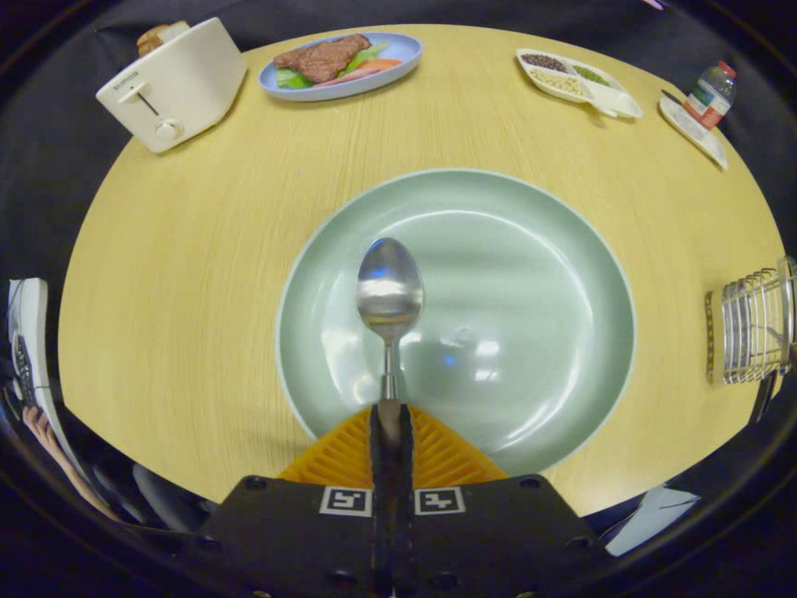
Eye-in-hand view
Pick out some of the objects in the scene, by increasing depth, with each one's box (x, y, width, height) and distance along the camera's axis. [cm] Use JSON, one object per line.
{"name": "light green plate", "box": [277, 169, 358, 306], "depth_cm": 16.2}
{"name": "green lettuce", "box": [276, 41, 113, 48], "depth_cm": 25.8}

